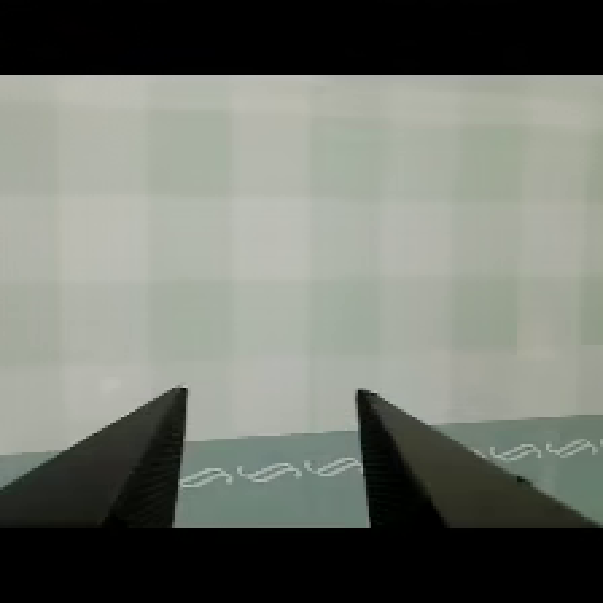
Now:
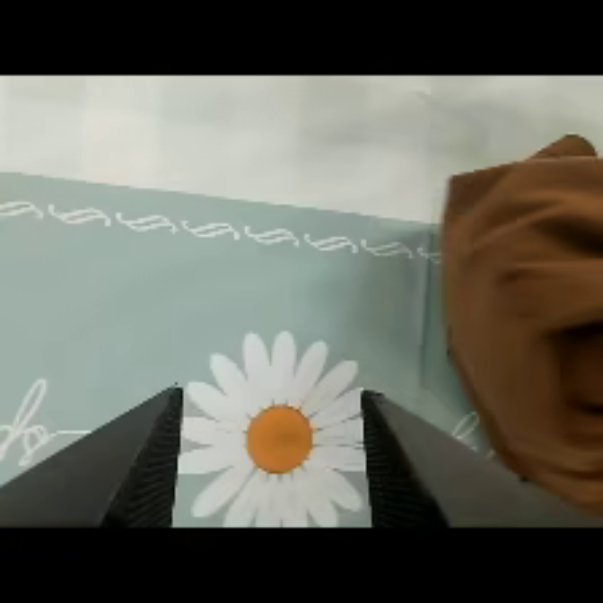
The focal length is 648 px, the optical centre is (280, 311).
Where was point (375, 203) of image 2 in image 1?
[253, 422]
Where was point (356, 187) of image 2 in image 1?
[229, 408]
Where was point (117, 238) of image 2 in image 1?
out of view
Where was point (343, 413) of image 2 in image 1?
out of view
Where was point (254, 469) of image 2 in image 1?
out of view
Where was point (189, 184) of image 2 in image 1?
[23, 441]
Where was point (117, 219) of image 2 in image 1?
out of view
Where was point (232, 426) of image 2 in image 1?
out of view
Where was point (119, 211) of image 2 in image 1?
out of view
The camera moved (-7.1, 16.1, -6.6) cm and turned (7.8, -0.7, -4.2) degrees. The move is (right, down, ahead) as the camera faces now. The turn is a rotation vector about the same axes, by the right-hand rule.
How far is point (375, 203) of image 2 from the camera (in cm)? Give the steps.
Match in image 1: (253, 422)
Lens distortion: small
Corrected for the turn = (253, 422) rotated by (-7.8, 0.7, 4.2) degrees = (249, 513)
Parallax in y = 513 − 203 = 310 px
Pixels from centre = 513 − 311 = 202 px
Depth = (focal length × move down − pixels from centre × move ahead) ÷ parallax = (648 × 16.1 − 202 × (-6.6)) ÷ 310 = (10432.8 − (-1333.2)) ÷ 310 = 11766 ÷ 310 = 38.0 cm
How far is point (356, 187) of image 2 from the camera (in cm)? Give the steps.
Match in image 1: (229, 408)
Lens distortion: small
Corrected for the turn = (229, 408) rotated by (-7.8, 0.7, 4.2) degrees = (225, 497)
Parallax in y = 497 − 187 = 310 px
Pixels from centre = 497 − 311 = 186 px
Depth = (focal length × move down − pixels from centre × move ahead) ÷ parallax = (648 × 16.1 − 186 × (-6.6)) ÷ 310 = (10432.8 − (-1227.6)) ÷ 310 = 11660.4 ÷ 310 = 37.6 cm
